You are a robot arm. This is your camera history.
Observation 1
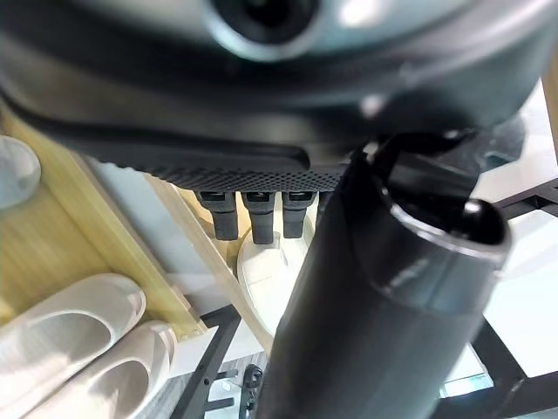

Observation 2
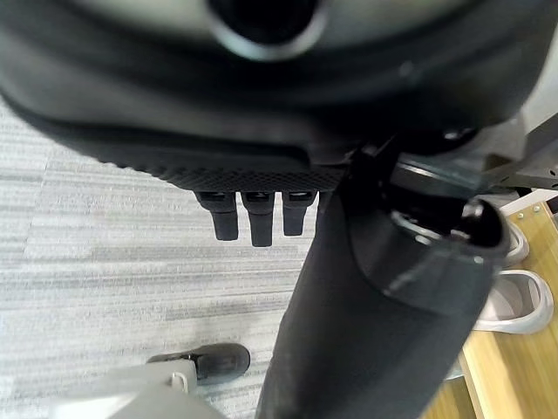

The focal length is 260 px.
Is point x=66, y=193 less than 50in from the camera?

Yep.

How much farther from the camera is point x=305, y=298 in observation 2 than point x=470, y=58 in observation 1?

1.3in.

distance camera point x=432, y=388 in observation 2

Around 2.8in.

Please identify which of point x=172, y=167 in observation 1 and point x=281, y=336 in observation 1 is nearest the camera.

Point x=172, y=167 in observation 1.

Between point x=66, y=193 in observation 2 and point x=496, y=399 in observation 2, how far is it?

Around 32.1in.

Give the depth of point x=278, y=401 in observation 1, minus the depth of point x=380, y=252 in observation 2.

1.0in.

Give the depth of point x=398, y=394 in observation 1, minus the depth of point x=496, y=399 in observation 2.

-11.5in.

